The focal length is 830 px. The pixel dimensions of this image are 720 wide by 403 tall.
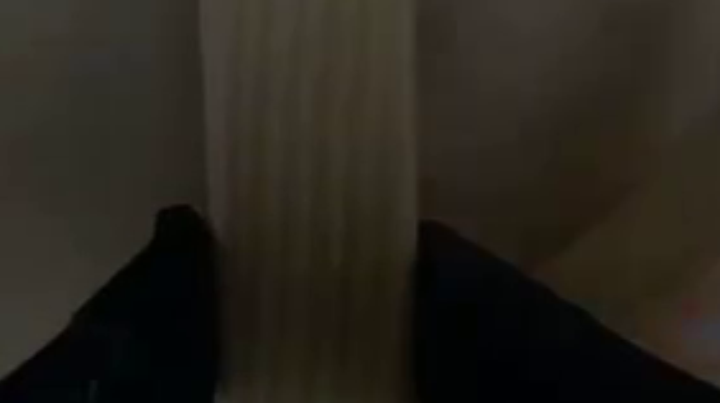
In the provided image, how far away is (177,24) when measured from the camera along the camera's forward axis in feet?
0.379

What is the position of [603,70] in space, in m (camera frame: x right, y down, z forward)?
(0.035, -0.019, 0.125)

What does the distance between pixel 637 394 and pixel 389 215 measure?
3.6 cm

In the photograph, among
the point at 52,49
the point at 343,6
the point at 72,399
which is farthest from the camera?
the point at 52,49

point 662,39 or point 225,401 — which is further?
point 662,39

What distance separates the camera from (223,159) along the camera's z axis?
0.093 meters

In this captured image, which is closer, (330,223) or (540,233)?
(330,223)

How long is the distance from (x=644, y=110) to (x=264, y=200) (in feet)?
0.207

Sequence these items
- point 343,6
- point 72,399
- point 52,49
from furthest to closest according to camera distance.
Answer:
point 52,49 → point 343,6 → point 72,399

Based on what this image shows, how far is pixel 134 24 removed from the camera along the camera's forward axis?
4.53 inches

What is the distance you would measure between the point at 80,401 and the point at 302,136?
1.66 inches

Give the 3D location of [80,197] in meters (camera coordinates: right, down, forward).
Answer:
(-0.042, 0.000, 0.121)

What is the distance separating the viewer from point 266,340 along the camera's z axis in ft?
0.317

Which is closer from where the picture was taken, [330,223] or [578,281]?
[330,223]

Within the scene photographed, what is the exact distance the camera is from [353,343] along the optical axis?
98mm

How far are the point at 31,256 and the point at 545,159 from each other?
7.9 cm

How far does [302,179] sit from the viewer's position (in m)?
0.094

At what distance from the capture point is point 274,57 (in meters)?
0.092

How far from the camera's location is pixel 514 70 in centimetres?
12.3

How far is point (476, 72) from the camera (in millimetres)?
123

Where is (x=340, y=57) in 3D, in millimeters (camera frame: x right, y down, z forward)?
(-2, -16, 93)
